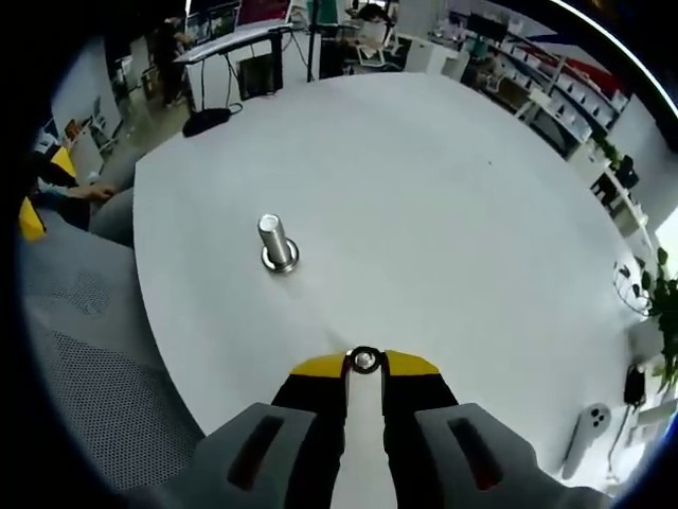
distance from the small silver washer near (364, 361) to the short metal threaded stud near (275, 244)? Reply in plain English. The distance is about 0.113 meters.
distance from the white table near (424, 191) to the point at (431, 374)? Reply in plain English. The distance is about 0.261 meters.
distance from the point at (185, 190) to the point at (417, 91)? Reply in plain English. The distance is about 0.647 meters.
